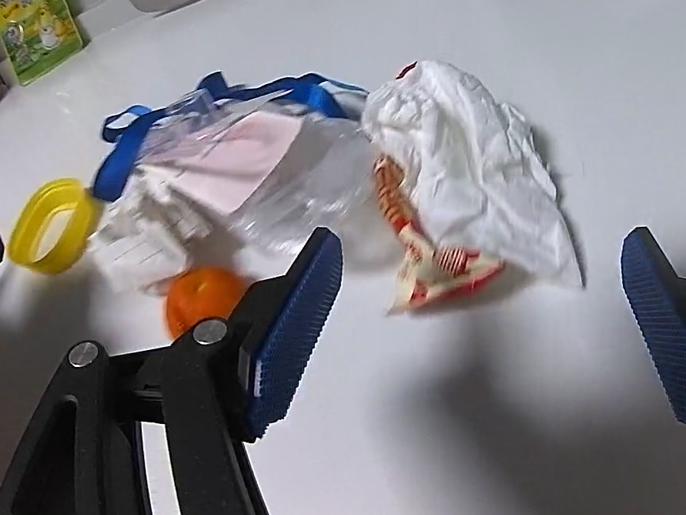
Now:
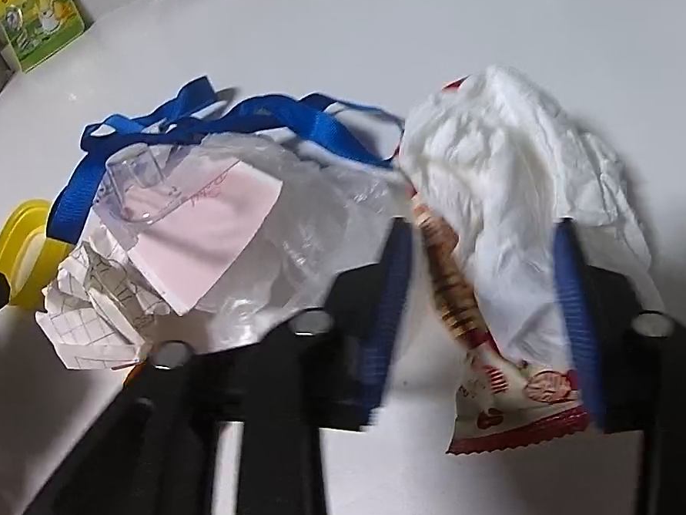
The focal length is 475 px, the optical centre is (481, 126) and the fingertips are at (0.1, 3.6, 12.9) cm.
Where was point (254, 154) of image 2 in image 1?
[271, 109]
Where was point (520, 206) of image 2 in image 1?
[446, 148]
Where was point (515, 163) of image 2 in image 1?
[439, 119]
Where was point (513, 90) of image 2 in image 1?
[441, 74]
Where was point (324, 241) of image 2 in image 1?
[330, 165]
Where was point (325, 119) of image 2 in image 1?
[318, 90]
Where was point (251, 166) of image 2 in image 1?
[273, 114]
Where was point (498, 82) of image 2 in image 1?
[431, 71]
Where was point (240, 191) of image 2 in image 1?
[266, 131]
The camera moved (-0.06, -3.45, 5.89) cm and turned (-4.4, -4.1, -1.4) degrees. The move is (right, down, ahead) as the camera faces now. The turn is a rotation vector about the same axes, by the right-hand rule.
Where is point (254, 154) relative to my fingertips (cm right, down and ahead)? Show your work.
Match in image 1: (271, 109)
Lens distortion: large, but it mostly cancels out here
Corrected for the turn = (271, 109) rotated by (4.4, 4.1, 1.4) degrees = (310, 69)
Parallax in y = 69 − 154 = -85 px
Pixels from centre = 69 − 126 = -57 px
Depth = (focal length × move down − pixels from centre × move ahead) ÷ parallax = (475 × (-3.45) − (-57) × 5.89) ÷ (-85) = (-1638.75 − (-335.73)) ÷ (-85) = -1303.02 ÷ (-85) = 15.3 cm
Right of the camera ≈ -8.0 cm
Down from the camera ≈ 1.0 cm
Offset = (right, down, depth) − fingertips = (-8.0, 1.0, 15.3) − (0.1, 3.6, 12.9) = (-8.1, -2.6, 2.4) cm
Between the fingers? no
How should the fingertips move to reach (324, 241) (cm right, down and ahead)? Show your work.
Match in image 1: (330, 165)
Lens distortion: small
Corrected for the turn = (330, 165) rotated by (4.4, 4.1, 1.4) degrees = (367, 125)
Parallax in y = 125 − 241 = -116 px
Pixels from centre = 125 − 126 = -1 px
Depth = (focal length × move down − pixels from centre × move ahead) ÷ parallax = (475 × (-3.45) − (-1) × 5.89) ÷ (-116) = (-1638.75 − (-5.89)) ÷ (-116) = -1632.86 ÷ (-116) = 14.1 cm
Right of the camera ≈ -5.0 cm
Down from the camera ≈ 3.6 cm
Offset = (right, down, depth) − fingertips = (-5.0, 3.6, 14.1) − (0.1, 3.6, 12.9) = (-5.1, 0.0, 1.2) cm
Between the fingers? no
